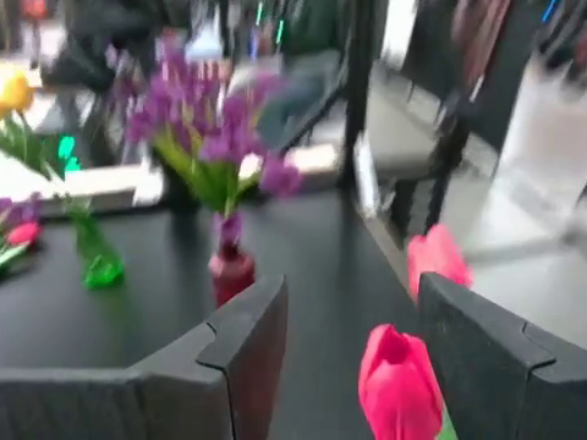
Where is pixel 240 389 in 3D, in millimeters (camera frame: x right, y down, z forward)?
(-8, 27, 63)

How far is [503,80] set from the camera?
245.5cm

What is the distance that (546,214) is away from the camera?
2388mm

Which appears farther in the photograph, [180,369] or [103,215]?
[103,215]

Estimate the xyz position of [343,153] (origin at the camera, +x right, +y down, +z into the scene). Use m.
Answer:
(0.104, -0.139, 0.821)

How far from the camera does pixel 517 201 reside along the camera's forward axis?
99.16 inches

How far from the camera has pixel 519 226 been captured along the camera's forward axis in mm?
2288

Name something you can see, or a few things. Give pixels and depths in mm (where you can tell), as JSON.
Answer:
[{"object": "red tulip heads", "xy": [399, 379]}, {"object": "green vase", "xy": [97, 259], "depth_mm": 613}]

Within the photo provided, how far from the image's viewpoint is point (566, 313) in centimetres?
173.2

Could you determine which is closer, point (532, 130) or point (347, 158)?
point (347, 158)

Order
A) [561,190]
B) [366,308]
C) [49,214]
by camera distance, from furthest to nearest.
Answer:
[561,190] → [49,214] → [366,308]

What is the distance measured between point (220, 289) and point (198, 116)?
0.777ft

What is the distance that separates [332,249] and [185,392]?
649 millimetres

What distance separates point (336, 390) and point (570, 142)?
11.370 feet

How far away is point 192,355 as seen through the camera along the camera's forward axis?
0.06 meters

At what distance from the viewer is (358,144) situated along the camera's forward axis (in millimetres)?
794

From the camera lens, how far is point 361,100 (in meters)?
0.74

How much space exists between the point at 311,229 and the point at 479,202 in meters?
2.16
